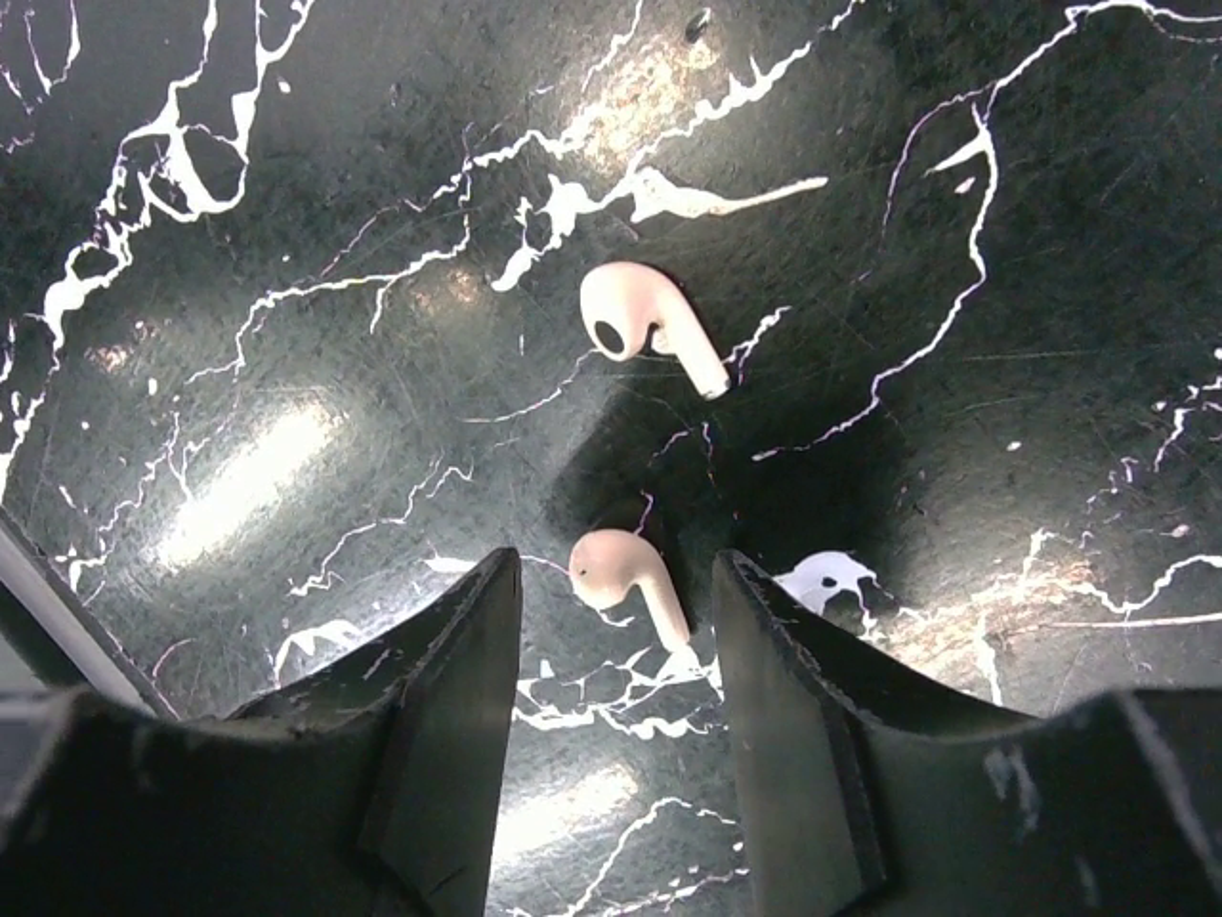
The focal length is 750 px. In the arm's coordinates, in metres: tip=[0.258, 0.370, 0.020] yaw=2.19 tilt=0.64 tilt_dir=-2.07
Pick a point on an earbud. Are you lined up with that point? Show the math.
Earbud: pixel (631, 297)
Spot straight below the gripper: (615, 556)
Gap right in the picture ~ 0.006 m
Gap up in the picture ~ 0.052 m
Picture right, in the arm's axes = (cos(yaw), sin(yaw)) = (cos(2.19), sin(2.19)) = (-0.580, 0.814)
Picture up, in the arm's axes = (-sin(yaw), cos(yaw)) = (-0.814, -0.580)
Move = gap right * picture right + gap up * picture up = 0.006 * (-0.580, 0.814) + 0.052 * (-0.814, -0.580) = (-0.046, -0.025) m
Target = tip + move = (0.258, 0.370) + (-0.046, -0.025) = (0.212, 0.345) m
Distance to move = sqrt((-0.046)**2 + (-0.025)**2) = 0.052 m
Lined up (within 0.02 m)? 0.052 >= 0.02, so no
